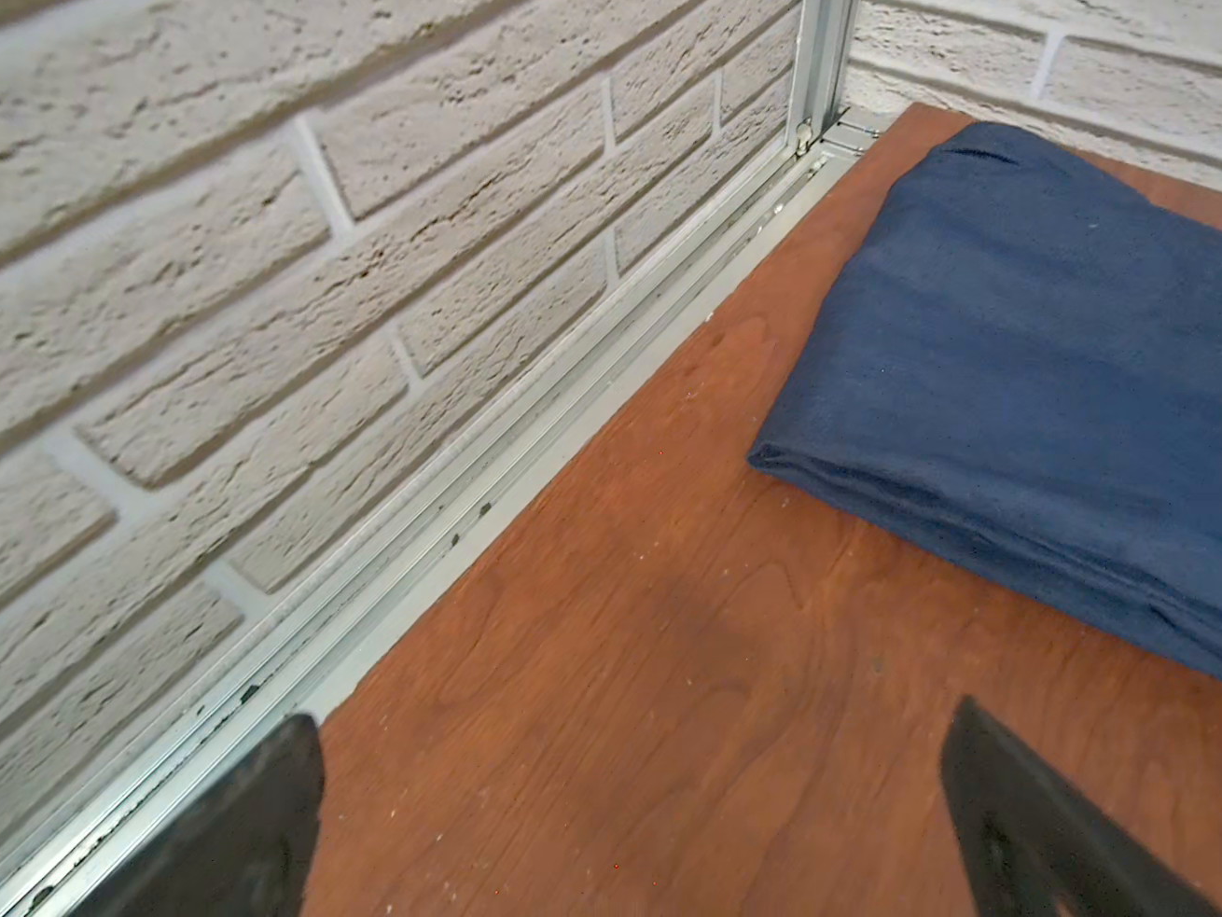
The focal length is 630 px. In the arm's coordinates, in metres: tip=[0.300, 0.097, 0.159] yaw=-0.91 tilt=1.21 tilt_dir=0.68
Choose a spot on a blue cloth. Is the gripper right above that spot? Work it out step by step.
Blue cloth: at (1161, 428)
Spot straight below the gripper: (646, 881)
Offset right in the image ≈ 0.240 m
Offset up in the image ≈ 0.151 m
Image right, in the arm's axes = (cos(yaw), sin(yaw)) = (cos(-0.91), sin(-0.91)) = (0.614, -0.790)
Image up, in the arm's axes = (-sin(yaw), cos(yaw)) = (0.790, 0.614)
Move = offset right * image right + offset up * image up = 0.240 * (0.614, -0.790) + 0.151 * (0.790, 0.614) = (0.267, -0.097) m
New position = tip + move = (0.300, 0.097) + (0.267, -0.097) = (0.567, 0.000) m
Length of the move = sqrt(0.267^2 + (-0.097)^2) = 0.284 m
Lined up (within 0.02 m)? 0.284 >= 0.02, so no
